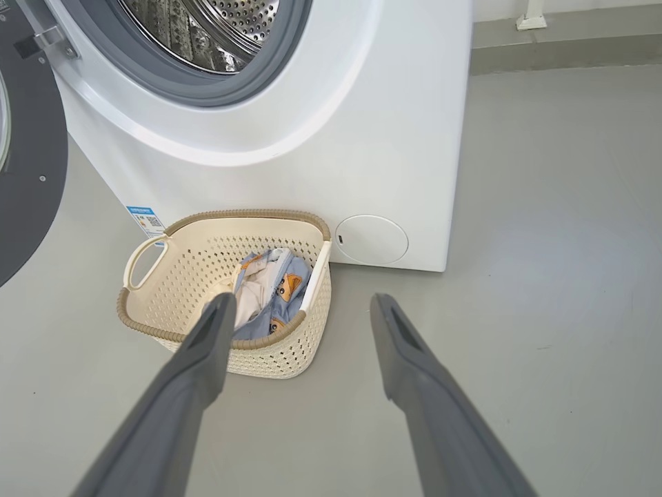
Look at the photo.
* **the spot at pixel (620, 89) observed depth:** 788 mm
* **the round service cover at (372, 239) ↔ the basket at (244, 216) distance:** 194 mm
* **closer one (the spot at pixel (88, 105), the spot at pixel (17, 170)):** The spot at pixel (17, 170)
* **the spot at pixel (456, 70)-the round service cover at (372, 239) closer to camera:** The spot at pixel (456, 70)
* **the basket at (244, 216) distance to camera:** 512 mm
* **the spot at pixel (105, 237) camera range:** 775 mm
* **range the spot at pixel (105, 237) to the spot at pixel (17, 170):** 440 mm
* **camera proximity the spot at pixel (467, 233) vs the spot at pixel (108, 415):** The spot at pixel (108, 415)
